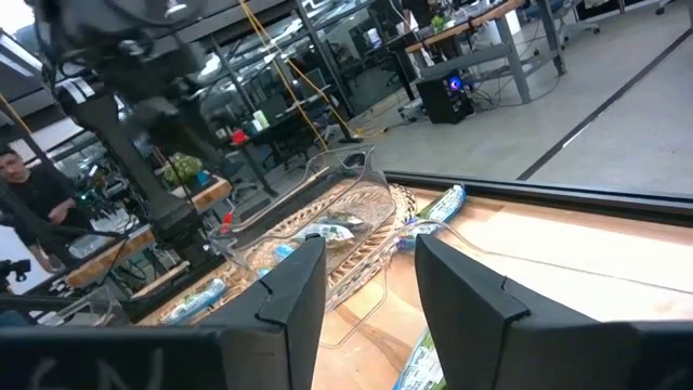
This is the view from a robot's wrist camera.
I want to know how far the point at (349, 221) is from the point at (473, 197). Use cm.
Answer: 19.8 centimetres
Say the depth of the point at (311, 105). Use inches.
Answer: 196.2 inches
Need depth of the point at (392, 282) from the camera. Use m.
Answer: 0.405 metres
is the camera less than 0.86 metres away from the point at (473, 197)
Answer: yes
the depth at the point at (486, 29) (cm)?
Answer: 324.4 centimetres
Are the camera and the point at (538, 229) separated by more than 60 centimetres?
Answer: no
